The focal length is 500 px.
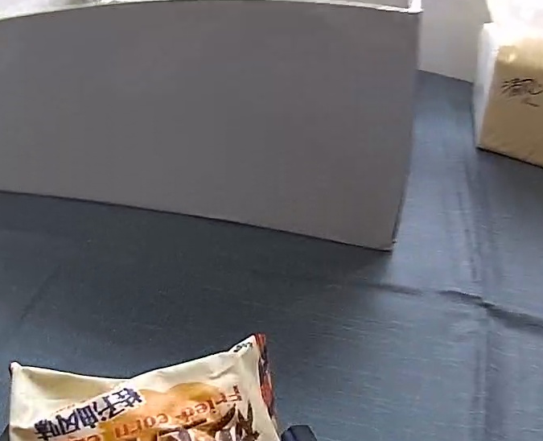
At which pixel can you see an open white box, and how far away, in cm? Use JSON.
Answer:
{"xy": [179, 115], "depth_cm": 23.0}

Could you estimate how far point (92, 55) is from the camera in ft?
0.718

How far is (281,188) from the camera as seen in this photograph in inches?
9.56

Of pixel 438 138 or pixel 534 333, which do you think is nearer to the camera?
pixel 534 333

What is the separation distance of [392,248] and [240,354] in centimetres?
15.5

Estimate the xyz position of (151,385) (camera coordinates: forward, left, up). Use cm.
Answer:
(9.8, 2.5, -3.5)

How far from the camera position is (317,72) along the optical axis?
0.660ft

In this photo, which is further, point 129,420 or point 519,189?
point 519,189

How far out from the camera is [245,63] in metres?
0.206

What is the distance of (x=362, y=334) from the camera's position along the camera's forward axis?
0.677 ft

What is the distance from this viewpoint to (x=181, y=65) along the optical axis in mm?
213

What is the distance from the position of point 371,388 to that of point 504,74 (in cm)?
23.1

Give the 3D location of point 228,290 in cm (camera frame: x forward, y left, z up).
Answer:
(22.4, 1.9, -3.2)

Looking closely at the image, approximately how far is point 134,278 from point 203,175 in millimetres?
63

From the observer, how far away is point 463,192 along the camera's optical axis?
29.2 cm

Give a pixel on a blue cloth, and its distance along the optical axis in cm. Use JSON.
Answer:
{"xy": [445, 332], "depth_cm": 20.7}

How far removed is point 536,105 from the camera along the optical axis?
298 millimetres

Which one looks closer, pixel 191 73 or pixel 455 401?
pixel 455 401
